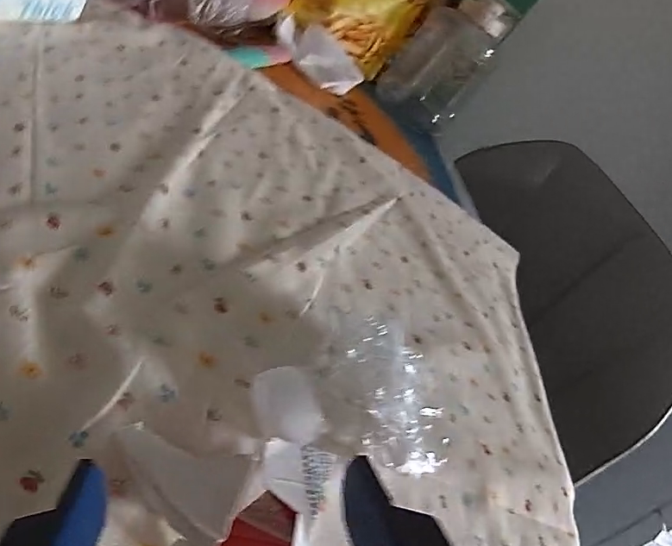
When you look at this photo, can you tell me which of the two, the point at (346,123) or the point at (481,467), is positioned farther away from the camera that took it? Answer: The point at (346,123)
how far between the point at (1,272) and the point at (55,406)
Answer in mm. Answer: 62 mm
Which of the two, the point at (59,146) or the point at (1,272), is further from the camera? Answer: The point at (59,146)
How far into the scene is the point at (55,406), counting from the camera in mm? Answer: 152 mm
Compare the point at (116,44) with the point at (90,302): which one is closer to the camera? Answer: The point at (90,302)
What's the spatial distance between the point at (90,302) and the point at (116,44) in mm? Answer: 289 mm
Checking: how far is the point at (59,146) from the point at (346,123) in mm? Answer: 370 mm
